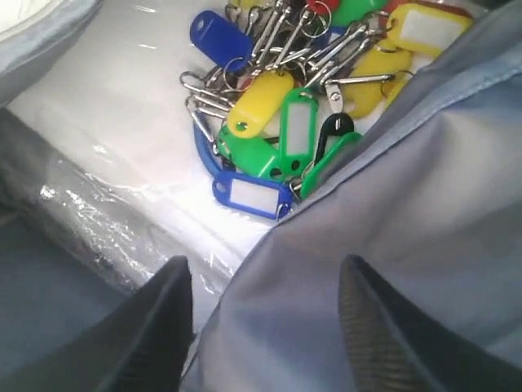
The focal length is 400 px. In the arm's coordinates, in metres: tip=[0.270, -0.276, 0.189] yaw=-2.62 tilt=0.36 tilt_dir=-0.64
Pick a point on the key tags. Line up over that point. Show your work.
Key tags: pixel (299, 129)
Spot straight below the gripper: (286, 239)
Gap right in the picture ≈ 0.005 m
Gap up in the picture ≈ 0.056 m
Picture right, in the arm's axes = (cos(yaw), sin(yaw)) = (cos(-2.62), sin(-2.62)) = (-0.867, -0.498)
Picture up, in the arm's axes = (-sin(yaw), cos(yaw)) = (0.498, -0.867)
Move = gap right × picture right + gap up × picture up = 0.005 × (-0.867, -0.498) + 0.056 × (0.498, -0.867) = (0.024, -0.051) m
Goal = tip + move = (0.270, -0.276) + (0.024, -0.051) = (0.294, -0.327) m
Length of the move = √(0.024² + (-0.051)²) = 0.056 m
Lined up before moving (within 0.02 m)? 0.056 ≥ 0.02, so no
